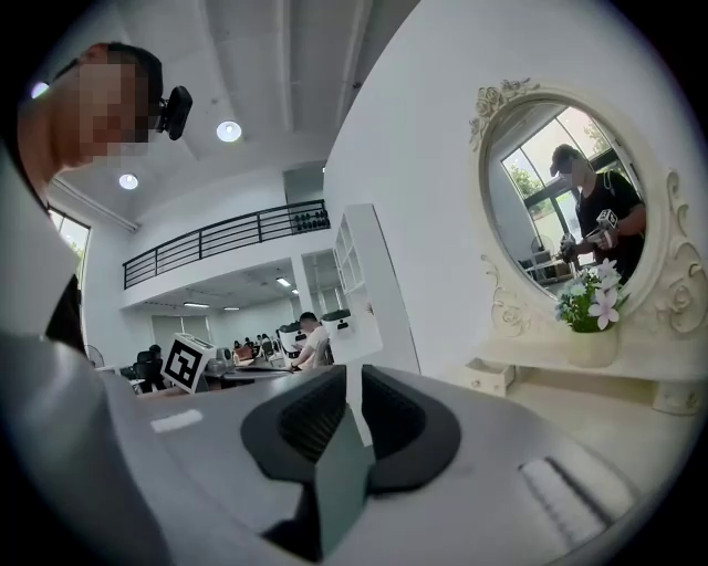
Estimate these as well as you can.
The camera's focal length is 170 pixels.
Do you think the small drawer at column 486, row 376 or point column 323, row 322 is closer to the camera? The small drawer at column 486, row 376 is nearer the lens.
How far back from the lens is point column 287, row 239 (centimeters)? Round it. The depth is 342 cm.
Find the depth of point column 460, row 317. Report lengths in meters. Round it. Point column 460, row 317 sits about 0.69 m away.
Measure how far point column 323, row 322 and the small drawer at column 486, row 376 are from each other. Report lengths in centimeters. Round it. Around 236 cm.
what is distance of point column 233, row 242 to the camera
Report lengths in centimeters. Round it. It's 331 cm away.
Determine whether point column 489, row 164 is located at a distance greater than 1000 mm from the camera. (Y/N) N
